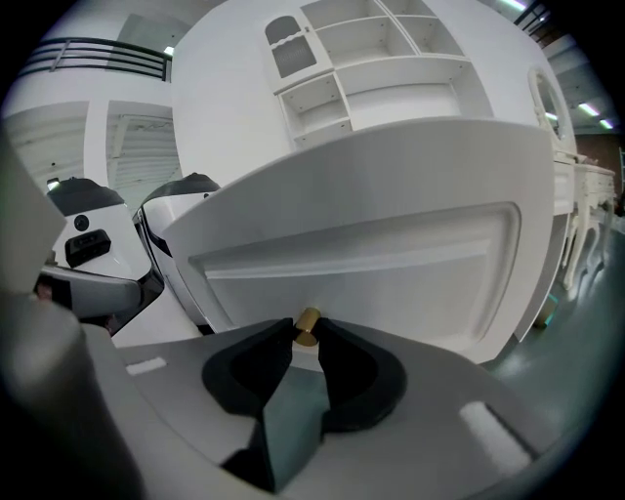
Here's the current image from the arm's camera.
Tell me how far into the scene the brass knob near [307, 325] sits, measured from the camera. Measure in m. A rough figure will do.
0.09 m
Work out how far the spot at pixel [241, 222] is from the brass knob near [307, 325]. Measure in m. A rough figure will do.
0.09 m
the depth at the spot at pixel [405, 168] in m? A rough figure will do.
0.06 m
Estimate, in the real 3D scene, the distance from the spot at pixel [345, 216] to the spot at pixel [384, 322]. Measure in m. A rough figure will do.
0.09 m
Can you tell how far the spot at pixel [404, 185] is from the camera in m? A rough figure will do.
0.06 m
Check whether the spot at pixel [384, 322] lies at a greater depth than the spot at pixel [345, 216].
yep
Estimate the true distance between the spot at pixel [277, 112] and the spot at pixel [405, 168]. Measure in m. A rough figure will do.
1.04 m
